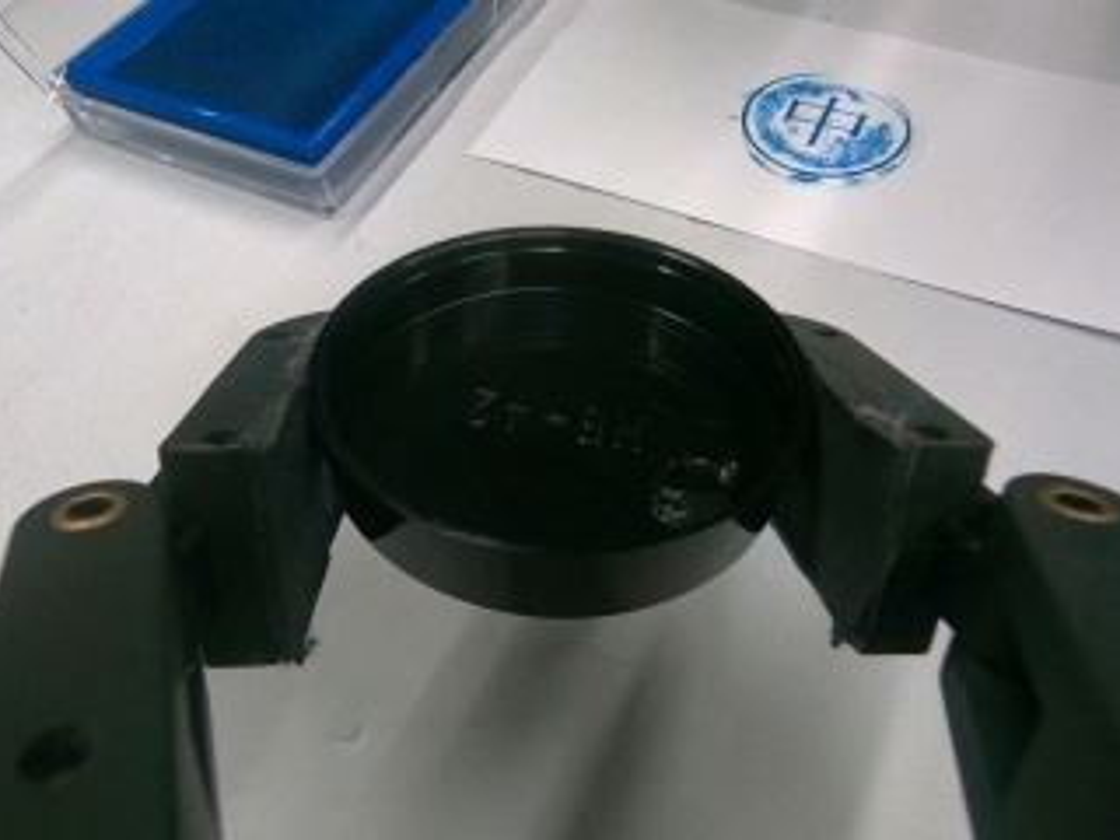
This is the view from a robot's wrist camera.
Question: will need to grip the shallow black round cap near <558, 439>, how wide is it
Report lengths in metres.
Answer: roughly 0.049 metres

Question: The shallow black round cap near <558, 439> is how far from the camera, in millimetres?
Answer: roughly 84 millimetres

